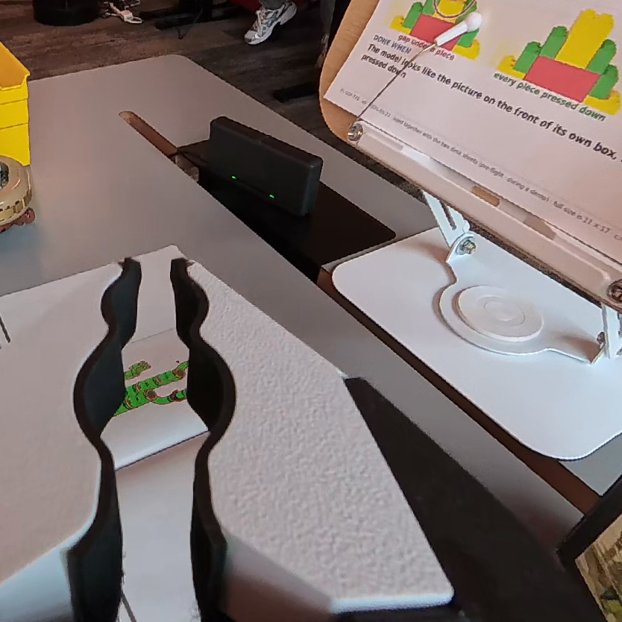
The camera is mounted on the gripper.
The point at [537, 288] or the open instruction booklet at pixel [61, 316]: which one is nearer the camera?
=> open instruction booklet at pixel [61, 316]
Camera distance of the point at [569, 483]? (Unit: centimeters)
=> 42.0
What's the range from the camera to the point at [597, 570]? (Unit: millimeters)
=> 321
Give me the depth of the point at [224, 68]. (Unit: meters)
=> 2.788
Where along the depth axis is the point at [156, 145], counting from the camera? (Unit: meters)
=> 0.678
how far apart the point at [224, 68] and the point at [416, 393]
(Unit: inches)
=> 105.1
